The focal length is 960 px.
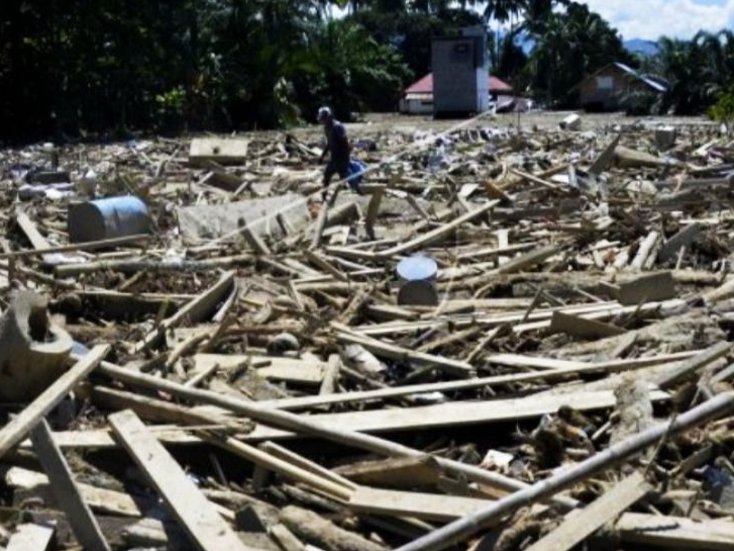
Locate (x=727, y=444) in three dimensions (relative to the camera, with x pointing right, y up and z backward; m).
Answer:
(1.71, -0.80, -4.57)

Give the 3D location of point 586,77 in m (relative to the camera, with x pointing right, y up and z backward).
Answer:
(14.29, 12.92, -62.41)

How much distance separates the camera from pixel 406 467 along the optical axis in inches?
166

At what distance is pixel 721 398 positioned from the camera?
4.60 m

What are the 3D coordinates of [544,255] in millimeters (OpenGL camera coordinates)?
(1544, 177, -8341)

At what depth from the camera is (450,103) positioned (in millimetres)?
42540

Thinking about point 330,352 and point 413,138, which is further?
point 413,138

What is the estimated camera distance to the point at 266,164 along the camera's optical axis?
17127 mm

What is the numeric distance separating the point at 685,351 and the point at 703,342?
231mm

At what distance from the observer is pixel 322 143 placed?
69.5 ft

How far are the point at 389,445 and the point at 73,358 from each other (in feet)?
6.67

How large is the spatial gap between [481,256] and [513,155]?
326 inches

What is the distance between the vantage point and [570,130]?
23.8m

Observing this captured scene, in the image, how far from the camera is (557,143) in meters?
19.8

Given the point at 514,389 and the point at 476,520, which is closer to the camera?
the point at 476,520

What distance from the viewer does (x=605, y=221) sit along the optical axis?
965 centimetres

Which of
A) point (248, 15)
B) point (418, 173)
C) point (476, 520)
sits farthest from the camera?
point (248, 15)

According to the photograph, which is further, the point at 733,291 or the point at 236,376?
the point at 733,291

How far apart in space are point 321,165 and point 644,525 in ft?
42.7

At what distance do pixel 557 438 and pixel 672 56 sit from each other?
5363 cm

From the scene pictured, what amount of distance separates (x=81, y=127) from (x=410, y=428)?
2864cm

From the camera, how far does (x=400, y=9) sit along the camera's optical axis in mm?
71103

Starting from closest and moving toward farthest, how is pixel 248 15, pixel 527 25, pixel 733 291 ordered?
pixel 733 291, pixel 248 15, pixel 527 25
